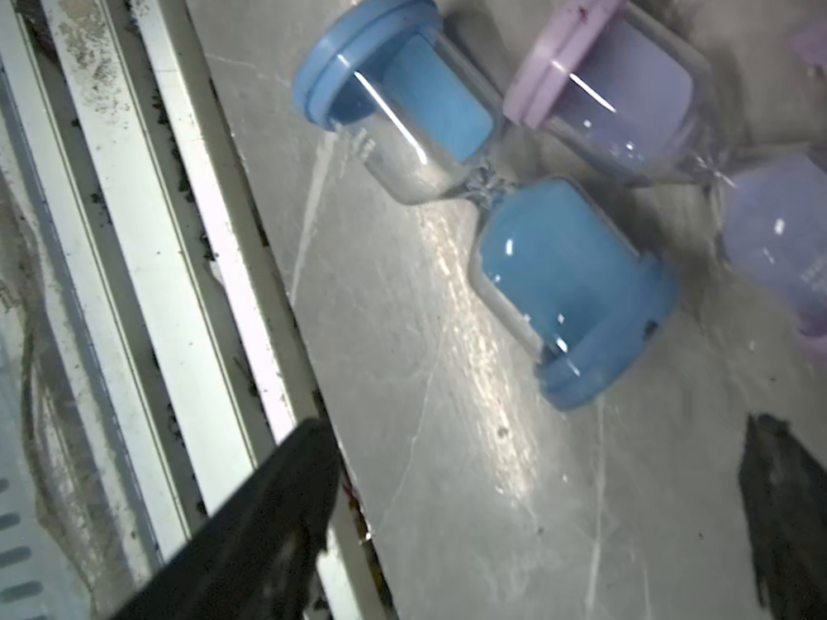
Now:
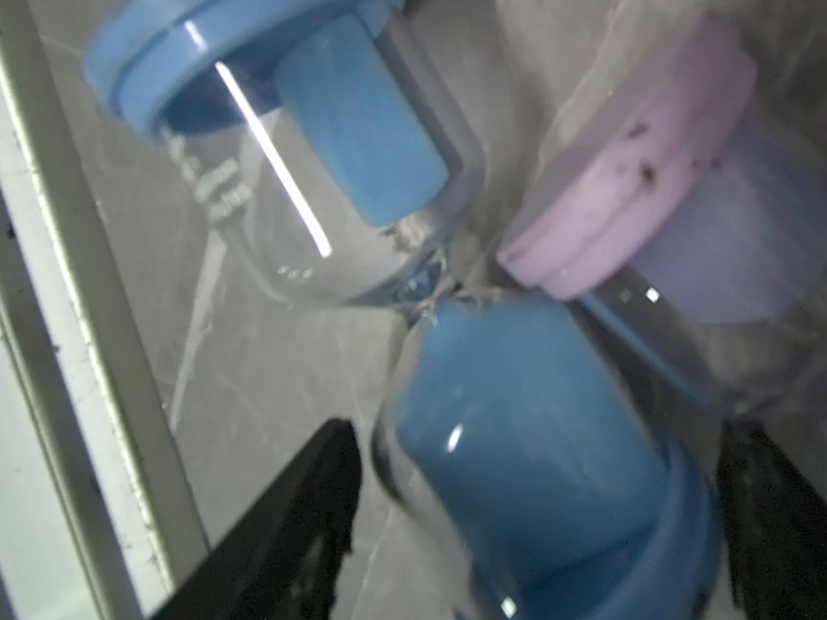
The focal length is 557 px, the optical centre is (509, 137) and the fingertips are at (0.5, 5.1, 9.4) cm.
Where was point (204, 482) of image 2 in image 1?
[314, 339]
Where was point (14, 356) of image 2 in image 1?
[187, 264]
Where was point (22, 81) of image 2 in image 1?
[193, 82]
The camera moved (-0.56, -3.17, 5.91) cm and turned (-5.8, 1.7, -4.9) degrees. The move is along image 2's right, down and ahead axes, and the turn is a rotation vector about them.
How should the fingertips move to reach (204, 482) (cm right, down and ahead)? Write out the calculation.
Match in image 1: (314, 339)
Lens distortion: small
Corrected for the turn = (314, 339) rotated by (5.8, -1.7, 4.9) degrees = (287, 262)
Shift in y = 262 - 482 = -220 px
Pixels from centre = 262 - 137 = 125 px
Depth = (focal length * move down - pixels from centre * move ahead) / shift = (557 * (-3.17) - 125 * 5.91) / (-220) = (-1765.69 - 738.75) / (-220) = -2504.44 / (-220) = 11.4 cm
Right of the camera: about -6.3 cm
Down from the camera: about 6.6 cm
Offset = (right, down, depth) - fingertips = (-6.3, 6.6, 11.4) - (0.5, 5.1, 9.4) = (-6.8, 1.5, 2.0) cm
If I closed now, would that point be between the fingertips? no
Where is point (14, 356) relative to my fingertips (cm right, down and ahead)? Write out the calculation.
Match in image 1: (187, 264)
Lens distortion: small
Corrected for the turn = (187, 264) rotated by (5.8, -1.7, 4.9) degrees = (162, 179)
Shift in y = 179 - 356 = -177 px
Pixels from centre = 179 - 137 = 42 px
Depth = (focal length * move down - pixels from centre * move ahead) / shift = (557 * (-3.17) - 42 * 5.91) / (-177) = (-1765.69 - 248.22) / (-177) = -2013.91 / (-177) = 11.4 cm
Right of the camera: about -10.2 cm
Down from the camera: about 4.2 cm
Offset = (right, down, depth) - fingertips = (-10.2, 4.2, 11.4) - (0.5, 5.1, 9.4) = (-10.7, -0.9, 2.0) cm
If I closed now, would that point be between the fingertips? no
